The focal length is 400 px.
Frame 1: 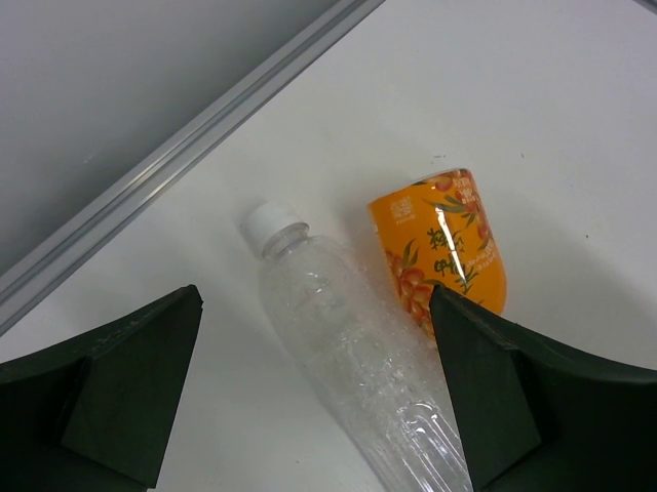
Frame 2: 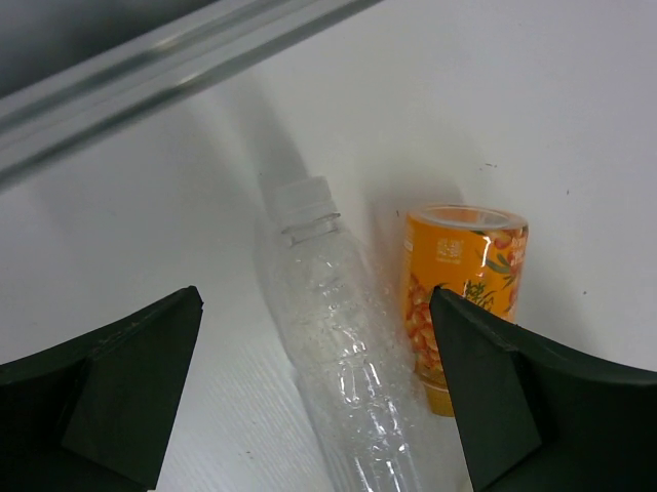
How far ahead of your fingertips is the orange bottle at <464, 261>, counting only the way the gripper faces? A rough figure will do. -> 0.04 meters.
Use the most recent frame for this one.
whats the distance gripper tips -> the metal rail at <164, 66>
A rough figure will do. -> 0.18 meters.
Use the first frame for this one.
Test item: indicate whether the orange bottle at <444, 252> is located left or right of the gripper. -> Right.
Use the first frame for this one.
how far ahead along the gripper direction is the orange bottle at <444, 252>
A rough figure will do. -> 0.05 meters.
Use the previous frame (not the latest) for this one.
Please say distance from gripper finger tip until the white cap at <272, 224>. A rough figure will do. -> 0.09 meters.
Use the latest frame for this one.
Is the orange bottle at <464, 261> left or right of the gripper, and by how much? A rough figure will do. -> 0.07 meters to the right.
